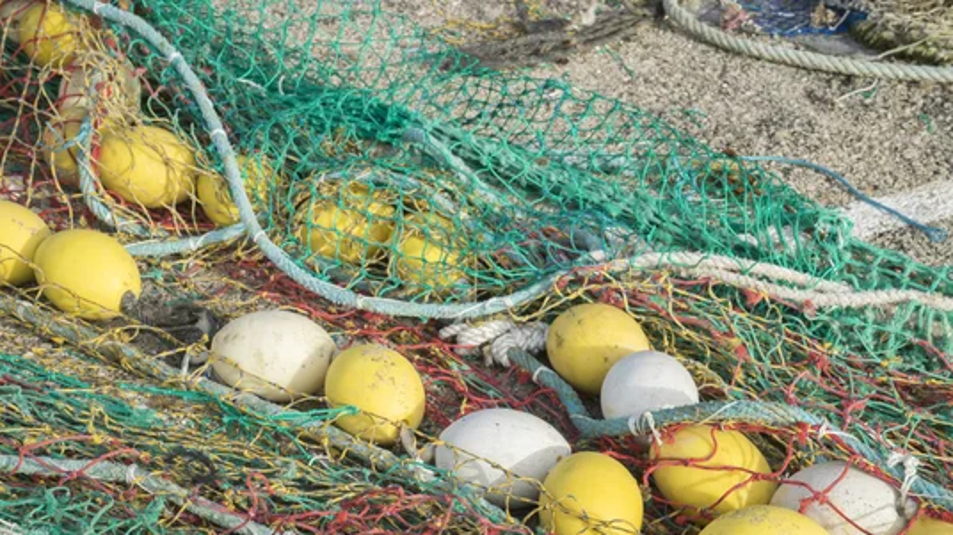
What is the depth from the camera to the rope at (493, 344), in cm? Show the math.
Edge pixels: (438, 334), (544, 346)
Real span parallel to the image plane ≈ 32.8 cm
Span in the image = sqrt((544 - 438)^2 + (346 - 334)^2) = 107 px
Focal length ≈ 1140 px
Distance = focal length * real span / span in the image = 1140 * 32.8 / 107 = 349.5 cm
